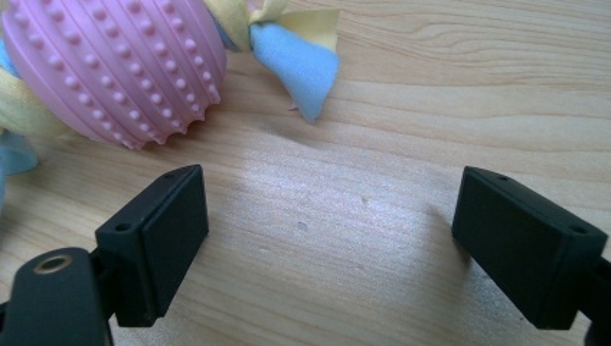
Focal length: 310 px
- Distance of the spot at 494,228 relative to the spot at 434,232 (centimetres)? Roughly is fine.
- 3 cm
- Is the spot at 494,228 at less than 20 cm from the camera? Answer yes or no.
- yes
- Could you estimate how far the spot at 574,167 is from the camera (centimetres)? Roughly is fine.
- 11 cm
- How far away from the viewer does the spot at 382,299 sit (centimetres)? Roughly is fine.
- 9 cm
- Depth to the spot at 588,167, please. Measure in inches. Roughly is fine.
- 4 in
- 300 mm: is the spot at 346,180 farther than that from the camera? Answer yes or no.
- no
